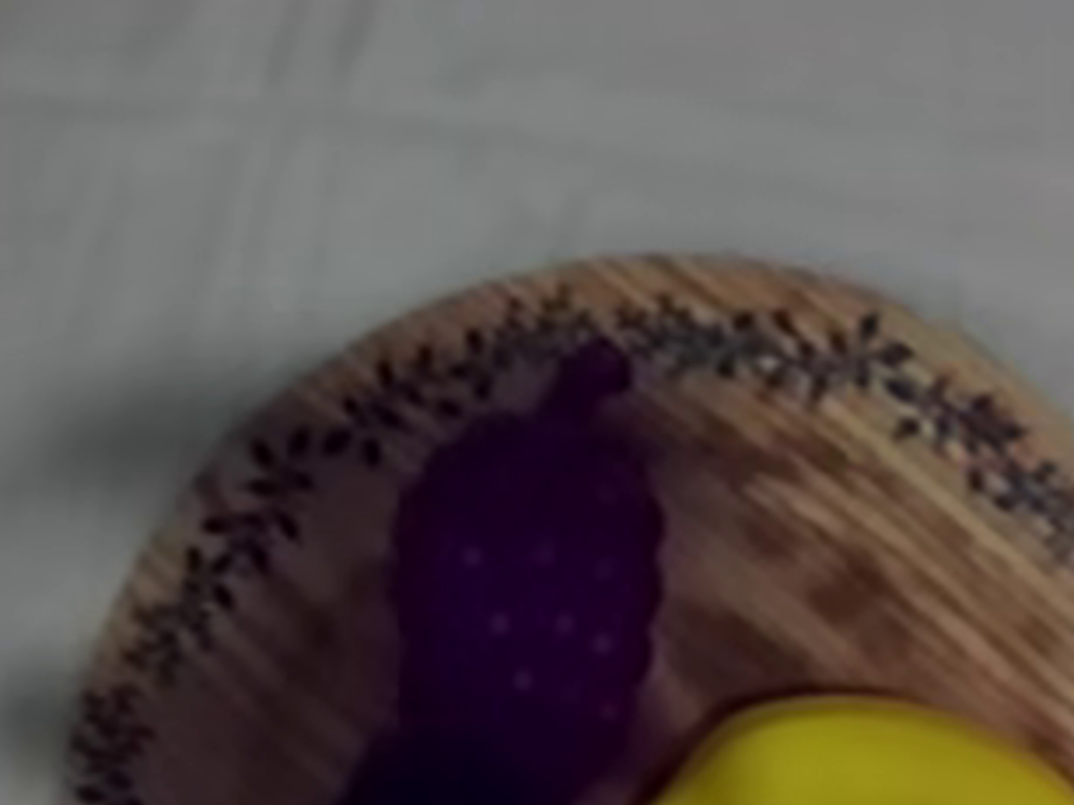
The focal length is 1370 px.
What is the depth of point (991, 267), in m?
0.35
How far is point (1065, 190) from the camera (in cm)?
35.5
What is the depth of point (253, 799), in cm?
33.4
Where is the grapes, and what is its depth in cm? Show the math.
Position in the image: (530, 589)
Opposite edges: (393, 575), (659, 575)
Size in the image = 659 − 393 = 266 px
Real size ≈ 6.0 cm
Distance from the camera = focal length × real size ÷ size in the image = 1370 × 6.0 ÷ 266 = 30.9 cm
